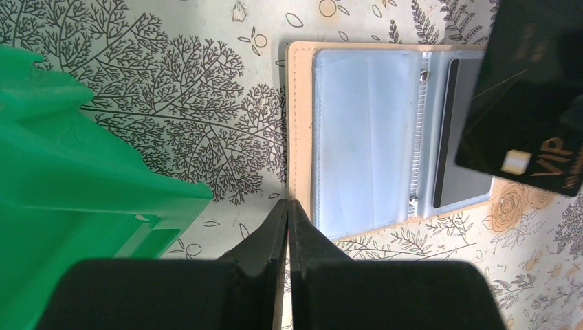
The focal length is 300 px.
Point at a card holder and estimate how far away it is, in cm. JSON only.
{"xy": [387, 128], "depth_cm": 15.8}
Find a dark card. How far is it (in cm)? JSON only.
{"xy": [521, 144], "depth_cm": 14.0}
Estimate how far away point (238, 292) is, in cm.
3.6
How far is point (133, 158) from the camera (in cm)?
11.5
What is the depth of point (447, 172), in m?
0.18
